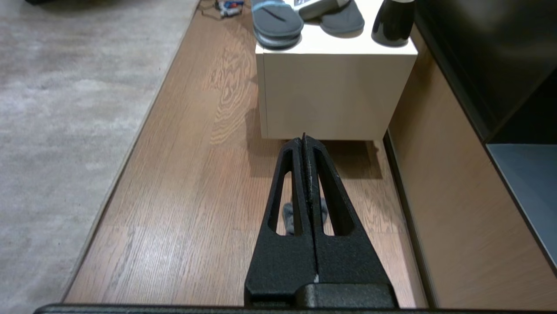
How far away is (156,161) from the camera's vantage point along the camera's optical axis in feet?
3.100

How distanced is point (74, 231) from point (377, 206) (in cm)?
87.4

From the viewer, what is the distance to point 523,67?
1.460 feet

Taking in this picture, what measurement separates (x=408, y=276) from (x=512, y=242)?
33.1 centimetres

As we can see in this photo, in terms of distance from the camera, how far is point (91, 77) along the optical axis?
123.5cm

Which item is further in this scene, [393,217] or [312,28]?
[393,217]

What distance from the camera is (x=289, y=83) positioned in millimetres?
708

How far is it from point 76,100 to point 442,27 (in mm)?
1312

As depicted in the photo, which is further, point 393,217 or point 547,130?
point 393,217

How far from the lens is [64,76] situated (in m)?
1.238

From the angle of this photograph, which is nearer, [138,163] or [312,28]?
[312,28]

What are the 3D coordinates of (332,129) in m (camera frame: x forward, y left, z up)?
(0.833, -0.166, 0.072)

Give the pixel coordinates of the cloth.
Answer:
[287,216]

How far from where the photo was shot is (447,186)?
609 millimetres

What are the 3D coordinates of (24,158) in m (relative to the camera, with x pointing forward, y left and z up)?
(0.953, 0.860, -0.016)

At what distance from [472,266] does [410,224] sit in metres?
0.269

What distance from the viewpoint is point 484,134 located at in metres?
0.493

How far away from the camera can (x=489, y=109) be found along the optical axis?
0.509 m
